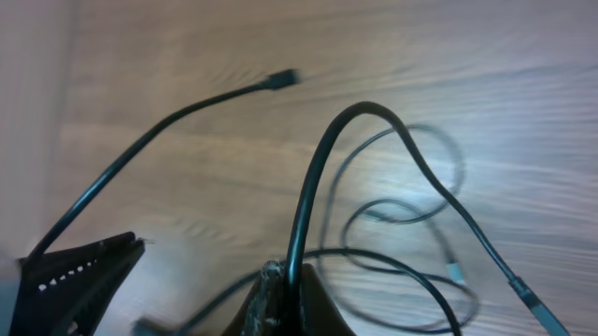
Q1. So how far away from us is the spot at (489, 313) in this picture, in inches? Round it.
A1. 14in

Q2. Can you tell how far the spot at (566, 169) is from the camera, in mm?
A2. 330mm

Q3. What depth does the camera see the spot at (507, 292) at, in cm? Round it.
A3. 34cm

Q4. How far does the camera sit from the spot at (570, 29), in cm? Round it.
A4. 34cm

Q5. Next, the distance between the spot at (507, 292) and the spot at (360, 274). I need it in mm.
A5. 171mm

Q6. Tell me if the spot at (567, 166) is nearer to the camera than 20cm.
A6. no

